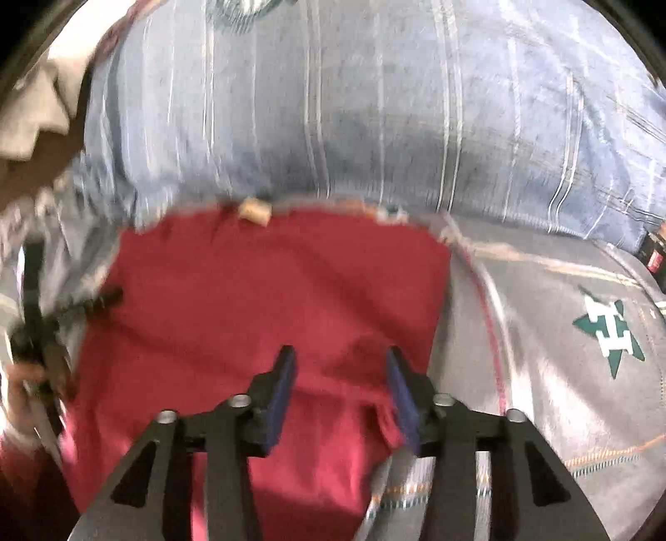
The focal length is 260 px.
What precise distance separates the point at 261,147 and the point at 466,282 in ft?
0.89

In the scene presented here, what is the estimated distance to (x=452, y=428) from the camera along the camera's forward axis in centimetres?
6.0

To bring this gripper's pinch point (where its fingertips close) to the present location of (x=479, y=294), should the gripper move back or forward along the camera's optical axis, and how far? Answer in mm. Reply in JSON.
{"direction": "forward", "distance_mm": 54}

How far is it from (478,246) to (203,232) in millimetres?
309

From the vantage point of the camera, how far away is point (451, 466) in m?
0.05

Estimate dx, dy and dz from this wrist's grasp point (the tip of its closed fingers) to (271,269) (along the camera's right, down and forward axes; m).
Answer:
(-0.057, -0.048, 0.086)

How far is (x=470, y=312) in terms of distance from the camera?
6.85 inches

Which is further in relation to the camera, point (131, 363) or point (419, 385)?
point (131, 363)

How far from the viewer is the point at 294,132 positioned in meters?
0.26

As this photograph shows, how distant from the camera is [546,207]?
0.22 m

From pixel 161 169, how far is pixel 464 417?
1.531 feet

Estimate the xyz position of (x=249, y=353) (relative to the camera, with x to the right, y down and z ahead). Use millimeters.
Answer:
(-61, 50, 169)

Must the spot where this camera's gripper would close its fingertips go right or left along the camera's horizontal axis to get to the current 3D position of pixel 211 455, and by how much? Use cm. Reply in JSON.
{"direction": "left", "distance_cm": 3.5}

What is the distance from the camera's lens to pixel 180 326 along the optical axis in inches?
7.54

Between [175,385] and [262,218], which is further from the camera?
[262,218]

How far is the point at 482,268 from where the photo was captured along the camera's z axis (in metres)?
0.20

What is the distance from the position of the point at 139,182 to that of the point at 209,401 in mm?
434

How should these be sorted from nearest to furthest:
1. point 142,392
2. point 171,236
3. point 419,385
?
point 419,385 → point 142,392 → point 171,236

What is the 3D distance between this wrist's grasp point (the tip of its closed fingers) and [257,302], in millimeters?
96

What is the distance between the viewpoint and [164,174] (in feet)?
1.04

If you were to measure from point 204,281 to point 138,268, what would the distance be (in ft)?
0.39

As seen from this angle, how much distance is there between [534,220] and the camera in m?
0.23

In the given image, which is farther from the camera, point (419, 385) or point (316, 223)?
point (316, 223)

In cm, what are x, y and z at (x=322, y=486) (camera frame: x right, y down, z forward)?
(-0.8, 11.4, 11.1)

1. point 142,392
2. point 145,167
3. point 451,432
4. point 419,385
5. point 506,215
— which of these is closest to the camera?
point 451,432

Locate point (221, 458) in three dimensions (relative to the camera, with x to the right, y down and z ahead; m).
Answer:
(-0.030, 0.046, 0.051)
